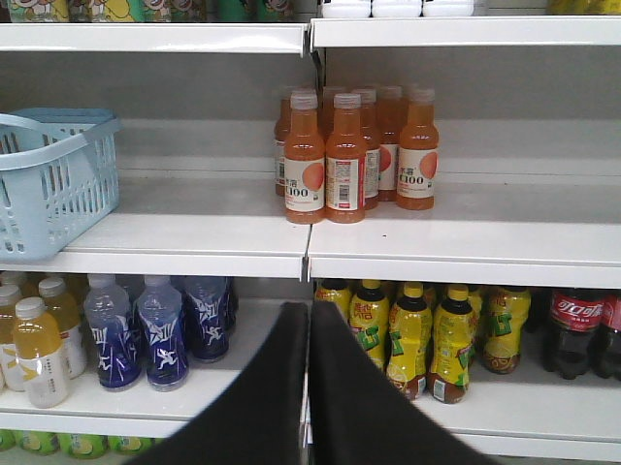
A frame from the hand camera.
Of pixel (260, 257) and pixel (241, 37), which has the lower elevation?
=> It's pixel (260, 257).
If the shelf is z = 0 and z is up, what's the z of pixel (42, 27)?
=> Its height is 295mm.
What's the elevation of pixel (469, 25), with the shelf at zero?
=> Its height is 294mm.
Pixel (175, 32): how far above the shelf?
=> Its height is 289mm.
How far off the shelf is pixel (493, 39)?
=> It's 279mm up.
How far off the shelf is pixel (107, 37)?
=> It's 284mm up.
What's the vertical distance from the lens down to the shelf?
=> It's 311mm up.
